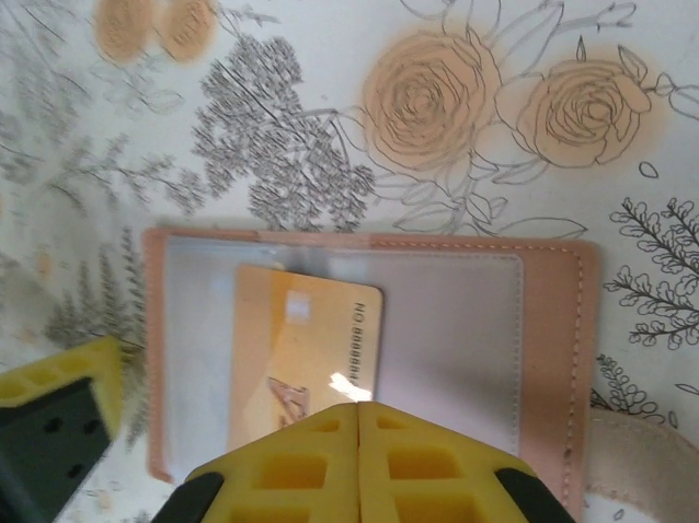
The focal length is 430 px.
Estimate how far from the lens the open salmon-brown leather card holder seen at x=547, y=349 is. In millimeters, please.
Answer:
106 millimeters
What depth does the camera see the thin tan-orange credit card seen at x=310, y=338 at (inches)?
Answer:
5.6 inches
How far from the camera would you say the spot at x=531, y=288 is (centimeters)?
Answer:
10.9 centimeters
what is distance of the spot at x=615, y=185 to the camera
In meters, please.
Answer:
0.101 meters
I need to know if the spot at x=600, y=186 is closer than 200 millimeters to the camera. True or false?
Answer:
true
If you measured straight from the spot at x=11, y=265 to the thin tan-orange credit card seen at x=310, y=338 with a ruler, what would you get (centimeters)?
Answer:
20.2 centimeters
